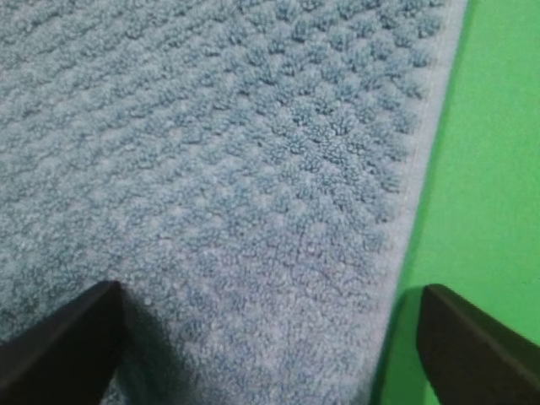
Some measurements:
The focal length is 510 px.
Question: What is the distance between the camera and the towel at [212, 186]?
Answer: Estimated at 129 millimetres.

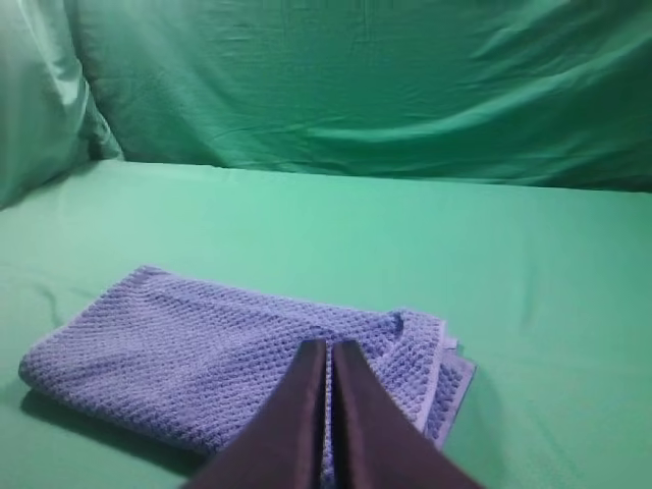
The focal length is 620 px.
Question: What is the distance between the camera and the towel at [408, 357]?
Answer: Estimated at 486 millimetres.

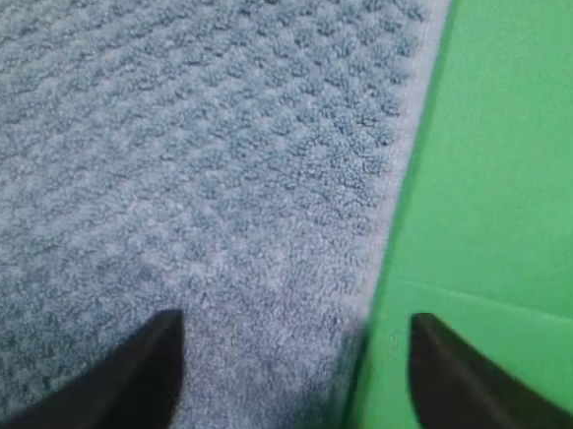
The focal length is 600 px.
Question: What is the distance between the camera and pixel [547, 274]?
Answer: Estimated at 161 millimetres.

